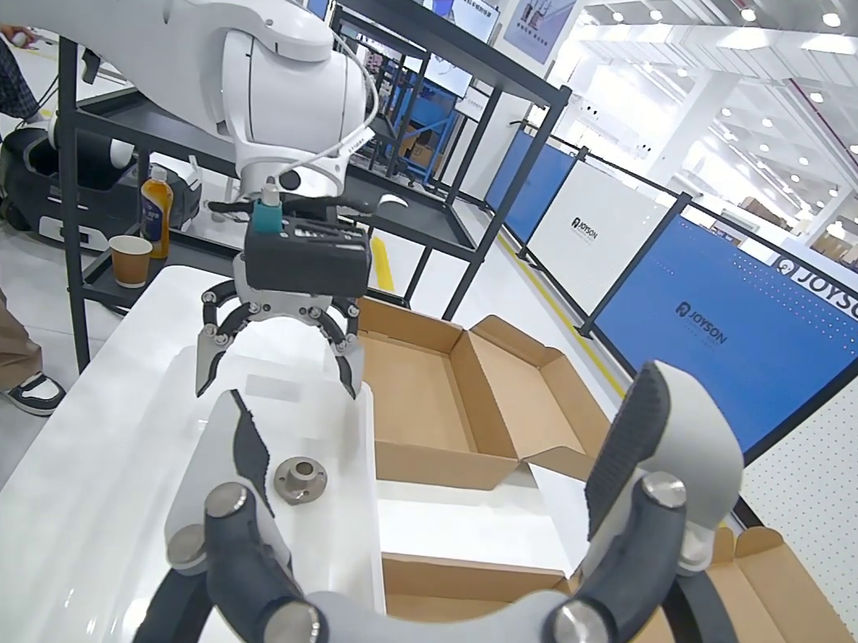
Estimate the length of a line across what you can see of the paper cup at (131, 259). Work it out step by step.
Real span ~ 10.0 cm
Endpoints: (131, 236), (131, 288)
Span in pixels = 288 - 236 = 52 px
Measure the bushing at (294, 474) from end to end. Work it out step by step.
Real span ~ 5.1 cm
Endpoints: (282, 462), (318, 497)
Span in pixels = sqrt((318 - 282)**2 + (497 - 462)**2) = 50 px
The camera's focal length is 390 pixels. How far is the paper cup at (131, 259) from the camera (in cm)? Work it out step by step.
Depth = focal length * real span / span in pixels = 390 * 10.0 / 52 = 75.0 cm
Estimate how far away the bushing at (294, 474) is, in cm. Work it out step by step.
Depth = focal length * real span / span in pixels = 390 * 5.1 / 50 = 39.8 cm
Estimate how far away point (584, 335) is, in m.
2.614
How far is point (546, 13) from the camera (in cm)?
240.8
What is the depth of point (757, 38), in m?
3.571
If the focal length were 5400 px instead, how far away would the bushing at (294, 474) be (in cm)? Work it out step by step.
Depth = focal length * real span / span in pixels = 5400 * 5.1 / 50 = 550.8 cm
